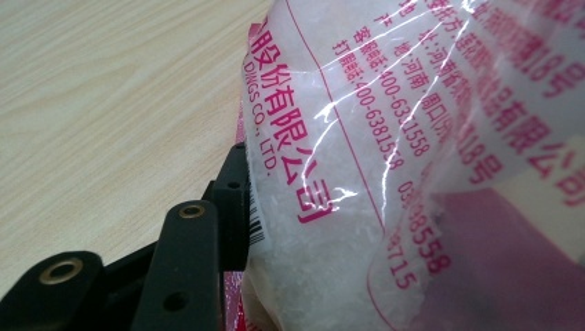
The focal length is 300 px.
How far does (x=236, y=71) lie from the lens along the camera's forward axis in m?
0.151

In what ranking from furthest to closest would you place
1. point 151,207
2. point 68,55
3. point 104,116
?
point 68,55 > point 104,116 > point 151,207

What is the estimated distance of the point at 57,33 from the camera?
181 mm

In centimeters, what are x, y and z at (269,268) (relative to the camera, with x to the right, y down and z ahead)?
(-0.5, 2.0, 6.0)

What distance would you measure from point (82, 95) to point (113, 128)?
0.109 ft

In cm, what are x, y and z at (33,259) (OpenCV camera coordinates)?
(-9.6, 3.5, 11.1)

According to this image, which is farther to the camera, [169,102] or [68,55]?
[68,55]

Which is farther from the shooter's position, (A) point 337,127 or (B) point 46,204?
(B) point 46,204

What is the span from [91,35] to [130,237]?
0.136 metres

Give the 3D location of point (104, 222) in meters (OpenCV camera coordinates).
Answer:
(-0.073, 0.022, 0.116)

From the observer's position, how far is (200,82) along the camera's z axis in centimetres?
14.9

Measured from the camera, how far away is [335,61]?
6.5 centimetres

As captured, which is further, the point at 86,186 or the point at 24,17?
the point at 24,17

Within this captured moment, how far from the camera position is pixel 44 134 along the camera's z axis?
0.141m

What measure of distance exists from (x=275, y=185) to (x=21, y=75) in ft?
0.614

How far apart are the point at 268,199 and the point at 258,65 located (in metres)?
0.032

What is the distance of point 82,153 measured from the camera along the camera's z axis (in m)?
0.133

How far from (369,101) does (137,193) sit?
4.01 inches

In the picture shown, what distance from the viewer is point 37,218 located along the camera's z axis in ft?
0.390

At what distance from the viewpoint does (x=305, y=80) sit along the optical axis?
0.064 m

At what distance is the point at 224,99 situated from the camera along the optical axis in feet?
0.465

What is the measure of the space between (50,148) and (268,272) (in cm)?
13.4

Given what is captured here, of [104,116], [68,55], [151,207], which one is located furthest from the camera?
[68,55]
